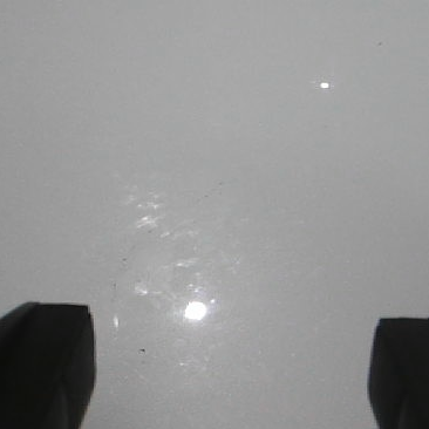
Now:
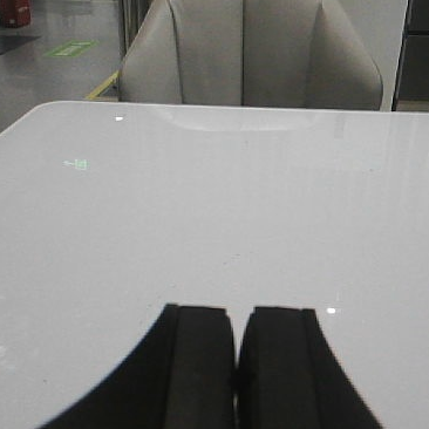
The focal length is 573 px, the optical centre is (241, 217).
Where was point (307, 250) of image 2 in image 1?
[298, 177]
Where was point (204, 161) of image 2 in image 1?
[187, 25]
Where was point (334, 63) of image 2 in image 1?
out of view
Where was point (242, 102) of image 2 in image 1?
out of view
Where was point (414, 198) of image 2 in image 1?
[423, 94]
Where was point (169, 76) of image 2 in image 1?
out of view
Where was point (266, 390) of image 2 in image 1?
on the gripper
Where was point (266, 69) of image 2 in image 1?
out of view
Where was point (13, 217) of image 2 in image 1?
out of view
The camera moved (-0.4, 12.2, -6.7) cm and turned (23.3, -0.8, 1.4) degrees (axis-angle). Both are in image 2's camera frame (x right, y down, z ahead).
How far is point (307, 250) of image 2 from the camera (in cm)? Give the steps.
Same point in image 1: (298, 177)
Lens distortion: small
Without the rotation = (298, 177) rotated by (-23.3, 0.8, -1.4) degrees = (312, 416)
Parallax in y = 416 - 250 = 166 px
Pixels from centre = 416 - 217 = 199 px
Depth = (focal length * move down - pixels from centre * move ahead) / parallax = (573 * 12.2 - 199 * (-6.7)) / 166 = (6990.6 - (-1333.3)) / 166 = 8323.9 / 166 = 50.1 cm
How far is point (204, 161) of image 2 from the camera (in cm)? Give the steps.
Same point in image 1: (187, 25)
Lens distortion: small
Without the rotation = (187, 25) rotated by (-23.3, 0.8, -1.4) degrees = (196, 266)
Parallax in y = 266 - 161 = 105 px
Pixels from centre = 266 - 217 = 49 px
Depth = (focal length * move down - pixels from centre * move ahead) / parallax = (573 * 12.2 - 49 * (-6.7)) / 105 = (6990.6 - (-328.3)) / 105 = 7318.9 / 105 = 69.7 cm
